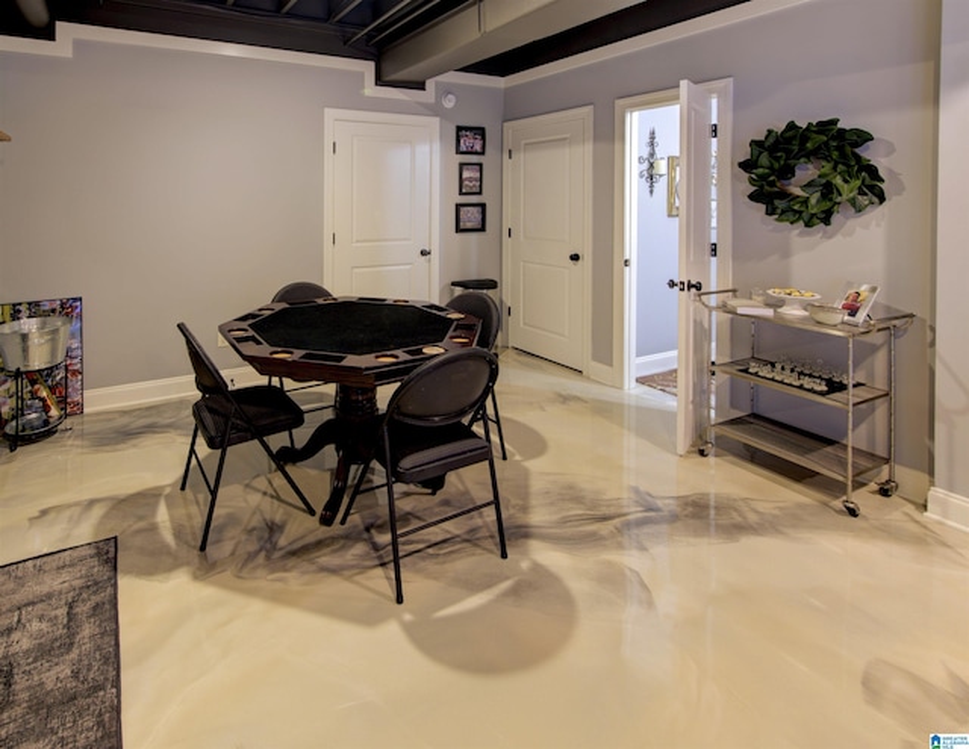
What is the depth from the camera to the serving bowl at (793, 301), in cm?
348.4
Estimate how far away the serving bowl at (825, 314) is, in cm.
318.6
